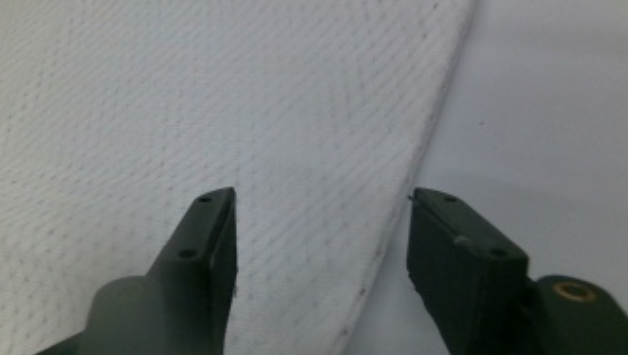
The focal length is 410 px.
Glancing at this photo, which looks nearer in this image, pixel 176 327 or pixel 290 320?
pixel 176 327

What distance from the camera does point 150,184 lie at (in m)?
0.16

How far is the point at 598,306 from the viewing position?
0.07 m

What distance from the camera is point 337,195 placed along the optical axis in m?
0.14

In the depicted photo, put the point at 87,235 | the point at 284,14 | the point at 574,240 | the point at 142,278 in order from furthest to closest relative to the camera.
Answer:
the point at 284,14, the point at 87,235, the point at 574,240, the point at 142,278

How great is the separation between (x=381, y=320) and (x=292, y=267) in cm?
3.3

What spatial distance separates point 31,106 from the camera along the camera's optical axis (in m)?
0.19

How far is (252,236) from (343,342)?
47mm

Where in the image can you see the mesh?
[122,110]

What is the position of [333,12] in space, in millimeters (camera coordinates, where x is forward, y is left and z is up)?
(181, -8, 71)

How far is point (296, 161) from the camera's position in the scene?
0.15 meters

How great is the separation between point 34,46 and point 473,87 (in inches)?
8.48

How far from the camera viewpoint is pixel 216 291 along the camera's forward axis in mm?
74

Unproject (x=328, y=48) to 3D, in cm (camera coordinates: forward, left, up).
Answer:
(17.4, -0.6, 5.4)

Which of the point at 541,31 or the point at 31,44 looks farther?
the point at 31,44

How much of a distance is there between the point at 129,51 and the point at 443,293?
0.18 metres

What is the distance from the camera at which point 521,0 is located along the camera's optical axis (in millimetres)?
165

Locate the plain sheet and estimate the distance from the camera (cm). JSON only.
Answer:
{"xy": [585, 89], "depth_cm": 14.6}

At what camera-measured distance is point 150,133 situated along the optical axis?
171mm
